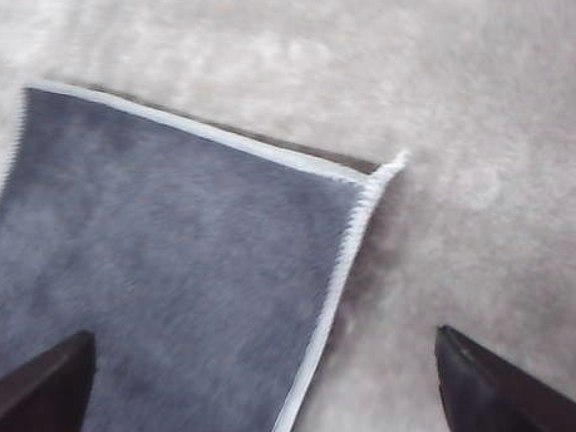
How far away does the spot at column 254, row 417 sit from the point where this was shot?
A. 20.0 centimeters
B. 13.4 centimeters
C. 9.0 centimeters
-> A
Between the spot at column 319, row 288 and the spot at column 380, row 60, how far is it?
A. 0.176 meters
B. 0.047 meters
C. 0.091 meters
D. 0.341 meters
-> C
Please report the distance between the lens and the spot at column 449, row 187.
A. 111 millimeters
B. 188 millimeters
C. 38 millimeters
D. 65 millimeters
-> B
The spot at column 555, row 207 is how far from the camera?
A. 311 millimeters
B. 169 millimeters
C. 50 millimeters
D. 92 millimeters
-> B
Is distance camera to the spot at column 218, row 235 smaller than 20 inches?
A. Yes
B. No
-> A
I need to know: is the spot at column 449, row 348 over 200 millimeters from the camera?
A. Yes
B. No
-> B
